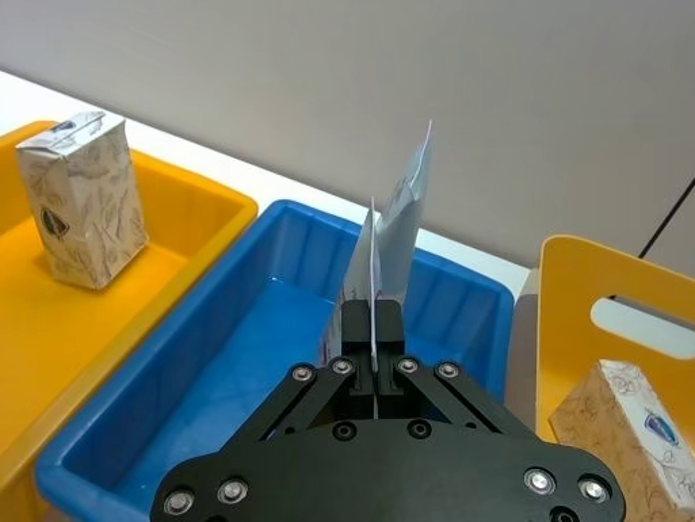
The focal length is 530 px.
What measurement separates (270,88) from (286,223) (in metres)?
0.195

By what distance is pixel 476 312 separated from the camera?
0.373m

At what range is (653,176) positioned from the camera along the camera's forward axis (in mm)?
470

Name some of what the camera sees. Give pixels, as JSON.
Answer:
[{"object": "pouches", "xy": [393, 231]}]

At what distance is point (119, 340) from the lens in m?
0.243

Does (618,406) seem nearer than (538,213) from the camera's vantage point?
Yes

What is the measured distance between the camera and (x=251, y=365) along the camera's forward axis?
345mm

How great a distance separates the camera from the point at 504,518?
97 millimetres

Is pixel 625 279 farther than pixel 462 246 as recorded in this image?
No

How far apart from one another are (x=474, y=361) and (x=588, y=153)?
24.7 cm

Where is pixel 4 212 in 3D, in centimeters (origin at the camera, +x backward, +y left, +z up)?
(-36.0, 23.3, 3.3)

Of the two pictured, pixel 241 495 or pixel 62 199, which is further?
pixel 62 199

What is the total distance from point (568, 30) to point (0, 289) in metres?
0.454

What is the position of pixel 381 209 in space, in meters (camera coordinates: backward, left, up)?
(-0.565, -0.036, 0.055)

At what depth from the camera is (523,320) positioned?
0.305 metres

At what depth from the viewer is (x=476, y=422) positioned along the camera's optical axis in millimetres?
132

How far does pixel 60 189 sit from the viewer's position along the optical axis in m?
0.301

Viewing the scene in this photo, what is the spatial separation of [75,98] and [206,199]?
1.043 feet
